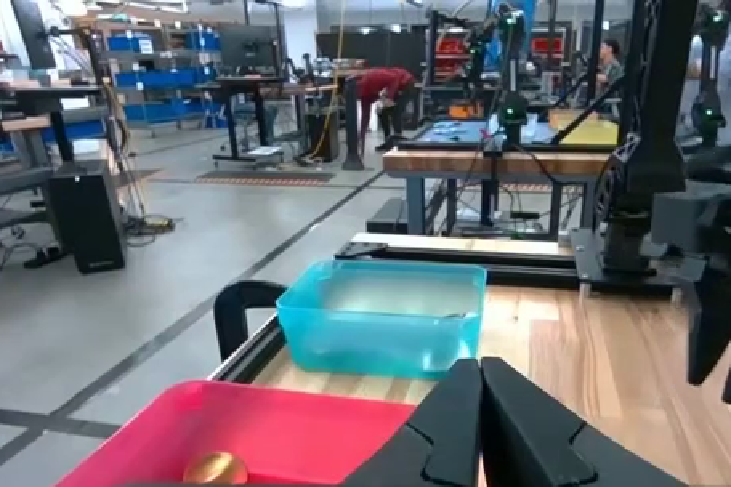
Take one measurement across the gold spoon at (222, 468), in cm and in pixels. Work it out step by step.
Real size ≈ 3.7 cm
Opposite edges: (186, 468), (246, 468)
Size in pixels = 246 − 186 = 60 px
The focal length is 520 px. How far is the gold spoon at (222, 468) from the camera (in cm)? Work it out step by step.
Distance = focal length × real size ÷ size in pixels = 520 × 3.7 ÷ 60 = 32.1 cm
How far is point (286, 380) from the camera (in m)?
0.463
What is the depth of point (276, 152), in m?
5.462
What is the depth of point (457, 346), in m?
0.449
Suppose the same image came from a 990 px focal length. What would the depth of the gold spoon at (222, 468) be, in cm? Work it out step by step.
Distance = focal length × real size ÷ size in pixels = 990 × 3.7 ÷ 60 = 61.0 cm
